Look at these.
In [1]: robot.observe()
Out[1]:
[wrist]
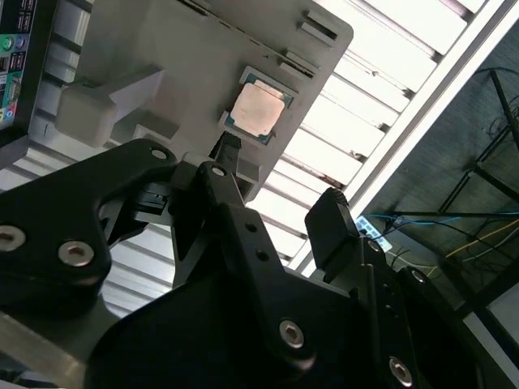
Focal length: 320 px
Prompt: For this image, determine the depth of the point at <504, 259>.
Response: approximately 55.6 in

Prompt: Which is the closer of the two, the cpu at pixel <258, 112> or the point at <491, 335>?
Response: the cpu at pixel <258, 112>

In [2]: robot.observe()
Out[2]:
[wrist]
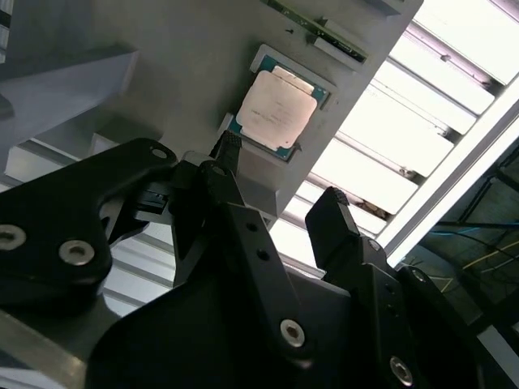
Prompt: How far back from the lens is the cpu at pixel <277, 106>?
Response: approximately 8.1 in

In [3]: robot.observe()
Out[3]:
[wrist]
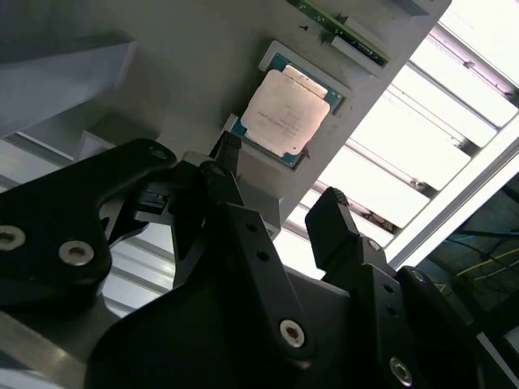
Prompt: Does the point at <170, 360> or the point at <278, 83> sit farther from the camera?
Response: the point at <278, 83>

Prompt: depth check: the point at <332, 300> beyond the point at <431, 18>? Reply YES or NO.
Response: NO

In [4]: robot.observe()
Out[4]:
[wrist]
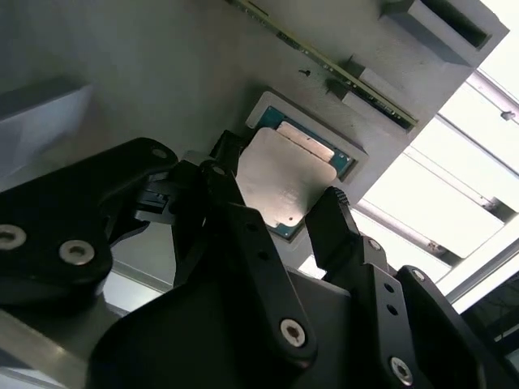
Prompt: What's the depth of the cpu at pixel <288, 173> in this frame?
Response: approximately 5.8 in

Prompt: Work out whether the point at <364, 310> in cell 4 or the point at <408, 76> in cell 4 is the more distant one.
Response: the point at <408, 76> in cell 4

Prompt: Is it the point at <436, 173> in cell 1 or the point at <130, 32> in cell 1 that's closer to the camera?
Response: the point at <130, 32> in cell 1

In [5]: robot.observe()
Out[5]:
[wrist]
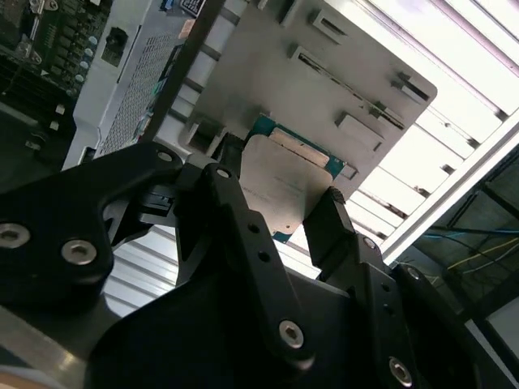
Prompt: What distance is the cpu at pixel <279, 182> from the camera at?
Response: approximately 5.8 in

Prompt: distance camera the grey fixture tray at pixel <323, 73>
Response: approximately 12.5 in

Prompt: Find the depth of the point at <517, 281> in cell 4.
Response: approximately 49.1 in

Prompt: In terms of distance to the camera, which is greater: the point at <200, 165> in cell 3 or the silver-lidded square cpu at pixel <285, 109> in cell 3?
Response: the silver-lidded square cpu at pixel <285, 109> in cell 3

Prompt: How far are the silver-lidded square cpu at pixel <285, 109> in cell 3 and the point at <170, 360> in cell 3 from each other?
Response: approximately 6.1 in

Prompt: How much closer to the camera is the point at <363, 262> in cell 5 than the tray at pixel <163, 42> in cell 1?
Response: 7.4 in

